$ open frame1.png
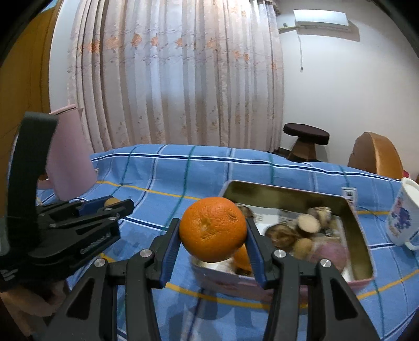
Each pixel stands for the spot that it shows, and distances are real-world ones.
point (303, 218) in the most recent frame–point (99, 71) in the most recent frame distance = 1.097 m
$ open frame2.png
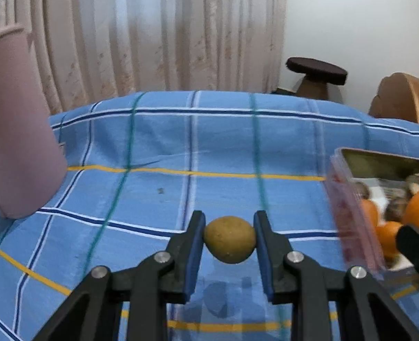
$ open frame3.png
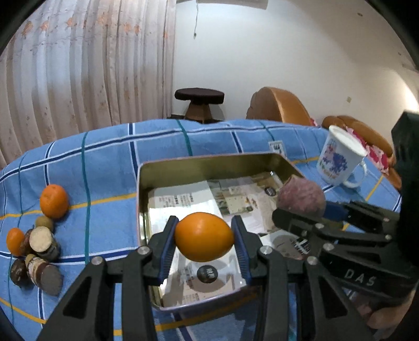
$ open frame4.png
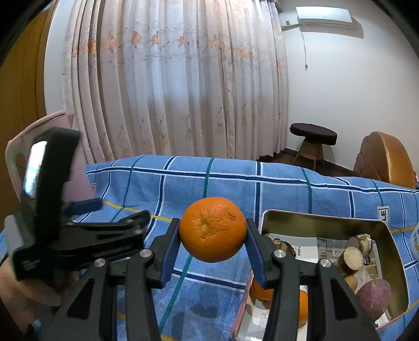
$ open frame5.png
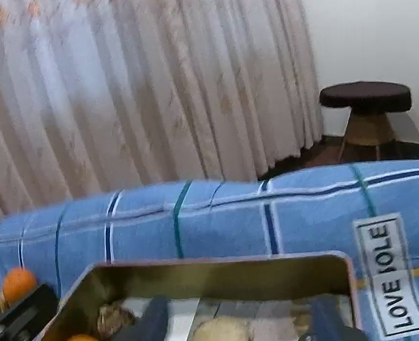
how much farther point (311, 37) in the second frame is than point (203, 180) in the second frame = 1.548 m
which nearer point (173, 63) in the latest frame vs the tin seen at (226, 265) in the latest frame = The tin seen at (226, 265) in the latest frame
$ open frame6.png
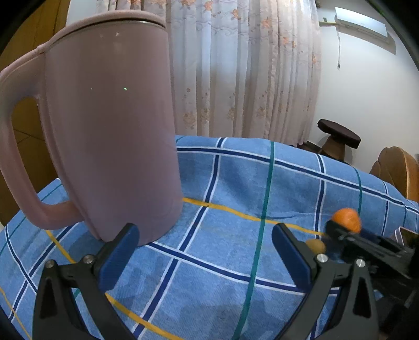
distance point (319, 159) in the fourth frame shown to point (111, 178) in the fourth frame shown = 2.026 m
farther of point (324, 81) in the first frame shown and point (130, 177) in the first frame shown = Point (324, 81) in the first frame shown
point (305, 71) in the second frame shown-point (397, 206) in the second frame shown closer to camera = Point (397, 206) in the second frame shown
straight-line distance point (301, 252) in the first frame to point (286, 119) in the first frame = 2.452 m
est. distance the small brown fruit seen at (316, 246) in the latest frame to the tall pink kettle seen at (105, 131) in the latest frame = 0.217 m
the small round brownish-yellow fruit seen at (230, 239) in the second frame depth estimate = 0.099 m
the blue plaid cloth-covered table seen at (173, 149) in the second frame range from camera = 0.254 m
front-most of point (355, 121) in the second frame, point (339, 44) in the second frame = Point (355, 121) in the second frame
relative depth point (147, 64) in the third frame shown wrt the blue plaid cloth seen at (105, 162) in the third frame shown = 1.177 m
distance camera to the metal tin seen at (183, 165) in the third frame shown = 0.190 m
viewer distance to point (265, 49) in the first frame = 1.404 m
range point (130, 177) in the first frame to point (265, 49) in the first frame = 2.110 m
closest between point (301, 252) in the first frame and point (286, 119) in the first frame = Point (301, 252) in the first frame
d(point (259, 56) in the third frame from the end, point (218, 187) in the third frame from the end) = 1.858 m
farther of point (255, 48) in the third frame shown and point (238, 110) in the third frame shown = Point (238, 110) in the third frame shown
